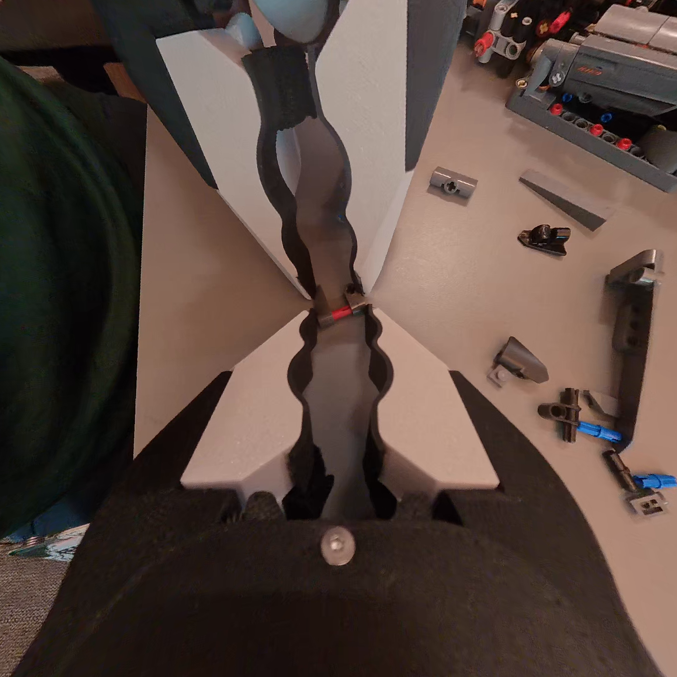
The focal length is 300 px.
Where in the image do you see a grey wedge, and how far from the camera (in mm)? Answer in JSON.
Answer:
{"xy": [520, 361], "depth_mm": 136}

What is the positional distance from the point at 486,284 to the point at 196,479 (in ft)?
0.499

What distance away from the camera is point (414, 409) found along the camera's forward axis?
0.080m

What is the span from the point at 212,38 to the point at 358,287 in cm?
9.6

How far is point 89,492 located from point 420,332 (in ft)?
0.873

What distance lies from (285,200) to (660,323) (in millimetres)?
184

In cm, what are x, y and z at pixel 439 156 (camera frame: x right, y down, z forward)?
(6.0, -10.7, 17.6)

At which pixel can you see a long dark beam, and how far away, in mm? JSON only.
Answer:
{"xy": [635, 330], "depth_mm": 134}

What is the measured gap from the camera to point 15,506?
161 millimetres

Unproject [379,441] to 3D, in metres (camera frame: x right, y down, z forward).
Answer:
(0.010, 0.025, 0.072)

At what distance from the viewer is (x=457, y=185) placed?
6.33 inches

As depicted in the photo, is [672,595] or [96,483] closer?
[672,595]

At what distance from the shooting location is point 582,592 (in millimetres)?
47

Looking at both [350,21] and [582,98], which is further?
[582,98]

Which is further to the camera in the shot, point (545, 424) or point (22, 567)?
point (22, 567)

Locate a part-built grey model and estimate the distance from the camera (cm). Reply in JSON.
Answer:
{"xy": [619, 82], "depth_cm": 13.8}

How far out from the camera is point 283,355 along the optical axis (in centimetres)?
10.0

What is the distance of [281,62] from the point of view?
97 mm

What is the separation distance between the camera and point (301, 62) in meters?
0.104

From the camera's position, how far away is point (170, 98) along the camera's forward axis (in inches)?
3.63
